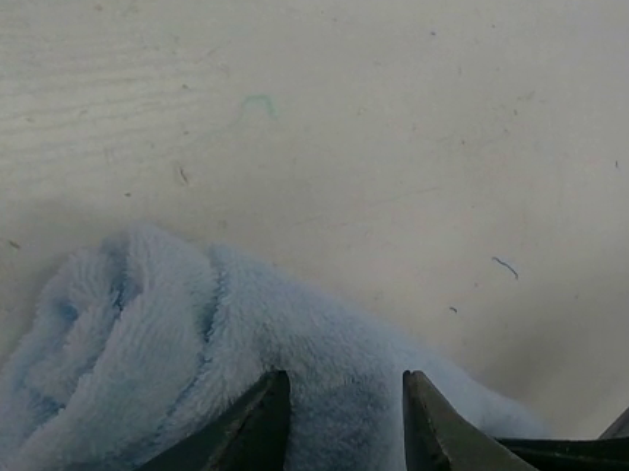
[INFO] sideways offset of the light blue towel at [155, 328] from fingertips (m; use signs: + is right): -0.044
